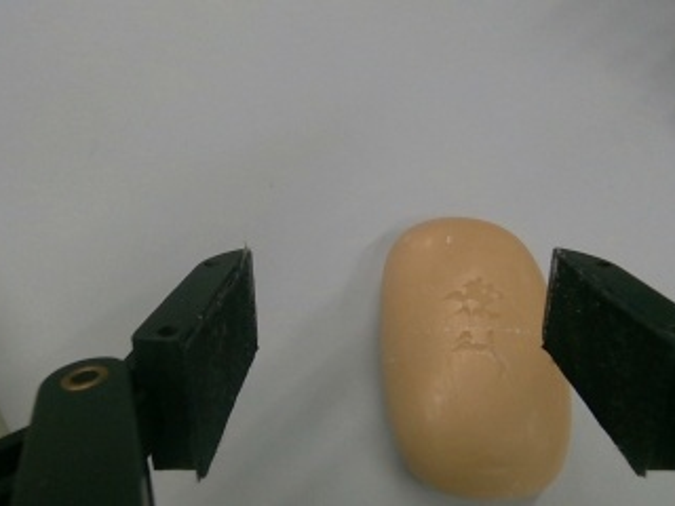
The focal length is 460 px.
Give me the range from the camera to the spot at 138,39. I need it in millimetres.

244 mm, roughly.

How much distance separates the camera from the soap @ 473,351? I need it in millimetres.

It's about 135 mm away.

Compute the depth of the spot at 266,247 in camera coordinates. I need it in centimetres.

Around 17.9 cm.

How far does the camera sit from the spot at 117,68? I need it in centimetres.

Looks like 23.2 cm.

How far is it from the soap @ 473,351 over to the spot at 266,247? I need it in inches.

Somewhere around 3.4 in.

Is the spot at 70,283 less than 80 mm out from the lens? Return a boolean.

False

